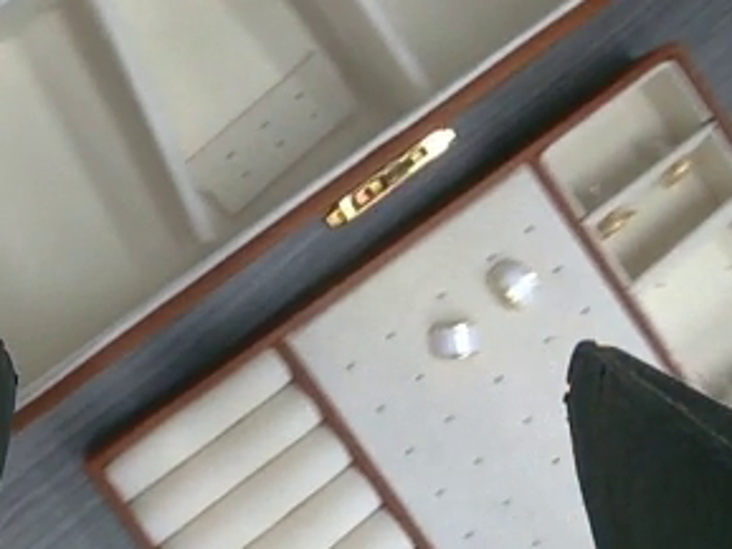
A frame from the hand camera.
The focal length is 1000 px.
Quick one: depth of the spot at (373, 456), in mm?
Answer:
274
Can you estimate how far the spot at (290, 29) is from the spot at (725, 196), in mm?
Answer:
146
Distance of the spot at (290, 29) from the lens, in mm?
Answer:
291
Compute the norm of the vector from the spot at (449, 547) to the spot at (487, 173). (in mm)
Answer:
112
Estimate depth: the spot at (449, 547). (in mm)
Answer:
279
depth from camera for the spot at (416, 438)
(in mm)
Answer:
278
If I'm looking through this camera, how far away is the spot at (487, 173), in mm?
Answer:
310
